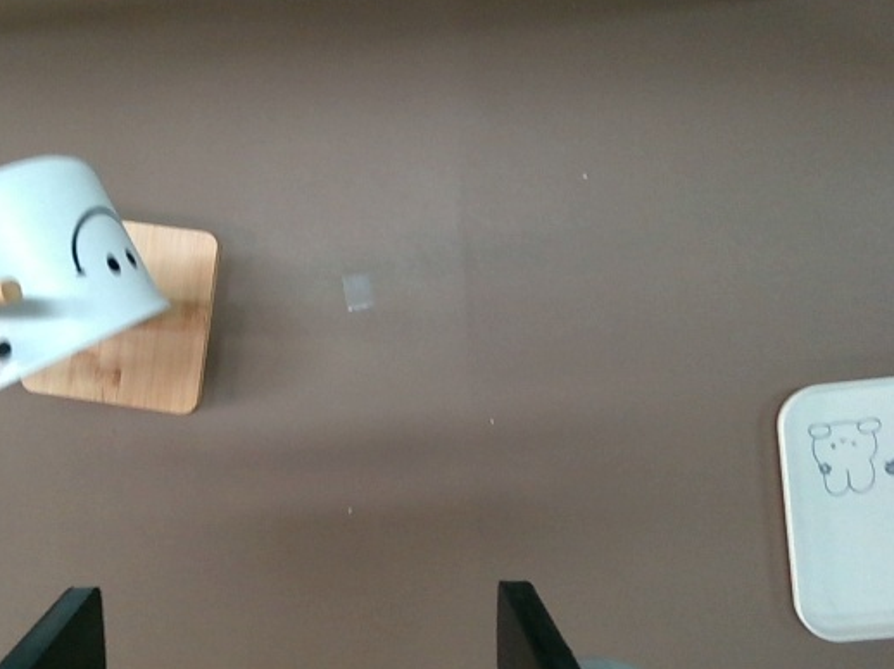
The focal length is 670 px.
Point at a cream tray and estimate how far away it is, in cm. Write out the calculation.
Pixel: (796, 495)
Opposite edges: (835, 383), (835, 642)
Span in the image = 642 - 383 = 259 px
Real span ≈ 22.0 cm
Distance from the camera = focal length · real span / span in the image = 670 · 22.0 / 259 = 56.9 cm
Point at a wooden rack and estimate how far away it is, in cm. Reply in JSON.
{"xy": [152, 359], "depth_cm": 57.5}
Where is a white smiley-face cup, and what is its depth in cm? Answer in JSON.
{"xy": [42, 256], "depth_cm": 30.5}
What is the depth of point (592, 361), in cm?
56.9
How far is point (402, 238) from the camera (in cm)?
57.3
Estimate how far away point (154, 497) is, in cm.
59.1
